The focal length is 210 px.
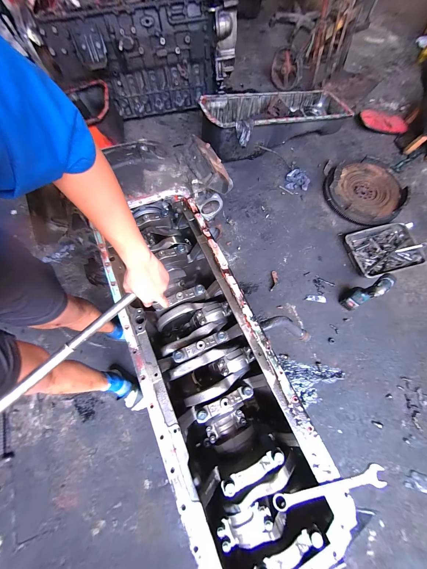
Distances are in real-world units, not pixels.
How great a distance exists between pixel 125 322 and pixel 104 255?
0.773ft

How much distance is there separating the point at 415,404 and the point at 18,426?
194.6 cm

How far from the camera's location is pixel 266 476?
1.626 ft

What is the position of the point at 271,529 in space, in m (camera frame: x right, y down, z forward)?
(0.126, 0.536, 0.456)

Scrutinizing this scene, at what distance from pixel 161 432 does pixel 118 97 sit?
2.22 m

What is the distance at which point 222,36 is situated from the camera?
134.8 centimetres

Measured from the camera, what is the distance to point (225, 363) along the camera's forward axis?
605 mm

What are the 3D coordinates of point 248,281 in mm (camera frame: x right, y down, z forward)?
(206, -21, 1226)

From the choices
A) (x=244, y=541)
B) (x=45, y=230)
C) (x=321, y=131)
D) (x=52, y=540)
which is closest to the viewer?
(x=244, y=541)

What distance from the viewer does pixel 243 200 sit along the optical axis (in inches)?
57.00

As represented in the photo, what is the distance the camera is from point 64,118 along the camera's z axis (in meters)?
0.23

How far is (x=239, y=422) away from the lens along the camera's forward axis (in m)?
0.65

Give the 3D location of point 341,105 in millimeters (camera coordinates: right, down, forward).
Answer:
(990, -1392, 1616)

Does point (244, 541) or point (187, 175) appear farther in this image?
point (187, 175)

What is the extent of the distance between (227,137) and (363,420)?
1.75m

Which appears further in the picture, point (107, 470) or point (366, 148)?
point (366, 148)

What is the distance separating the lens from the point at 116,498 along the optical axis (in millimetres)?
922

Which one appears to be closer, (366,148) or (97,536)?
(97,536)

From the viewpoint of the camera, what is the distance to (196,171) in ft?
2.38

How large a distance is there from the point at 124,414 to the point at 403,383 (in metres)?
1.40

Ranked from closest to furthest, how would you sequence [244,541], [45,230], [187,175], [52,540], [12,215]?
[244,541] < [45,230] < [187,175] < [52,540] < [12,215]

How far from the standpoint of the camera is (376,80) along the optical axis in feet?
6.07

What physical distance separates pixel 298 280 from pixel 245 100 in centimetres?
136.0
